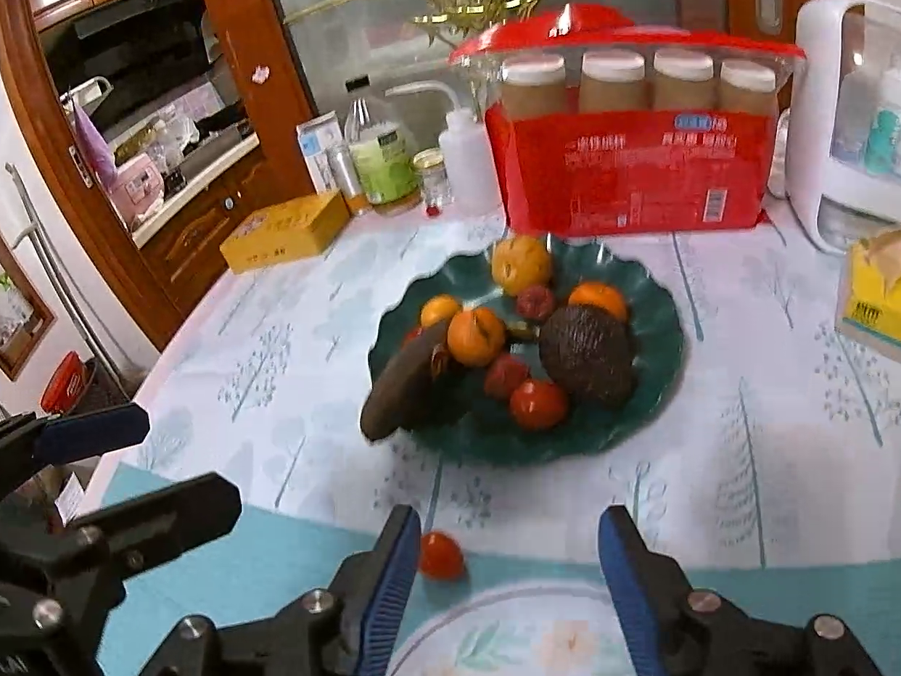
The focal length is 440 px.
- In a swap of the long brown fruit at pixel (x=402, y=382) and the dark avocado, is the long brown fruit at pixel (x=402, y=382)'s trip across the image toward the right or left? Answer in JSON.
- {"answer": "right"}
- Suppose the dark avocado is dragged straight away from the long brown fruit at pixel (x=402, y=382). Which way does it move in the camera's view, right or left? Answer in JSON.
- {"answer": "right"}
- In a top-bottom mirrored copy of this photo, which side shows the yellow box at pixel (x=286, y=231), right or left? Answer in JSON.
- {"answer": "left"}
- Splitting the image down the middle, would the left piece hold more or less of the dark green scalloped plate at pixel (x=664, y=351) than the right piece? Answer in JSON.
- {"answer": "less"}
